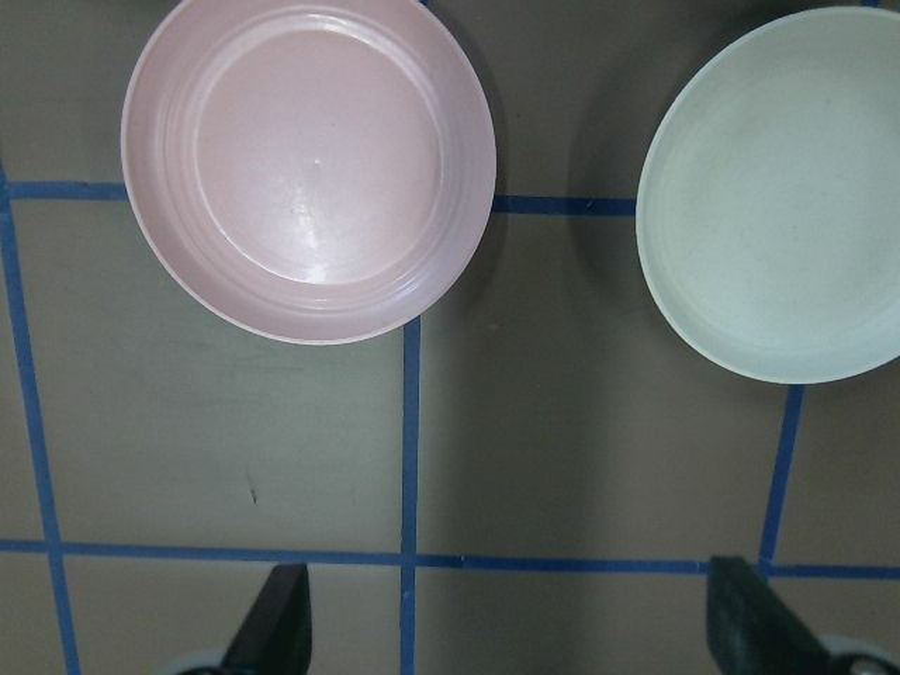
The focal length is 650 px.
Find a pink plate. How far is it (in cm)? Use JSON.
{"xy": [311, 155], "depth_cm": 36.8}
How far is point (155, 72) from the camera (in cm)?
33.8
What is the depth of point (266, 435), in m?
0.419
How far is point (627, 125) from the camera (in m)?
0.365
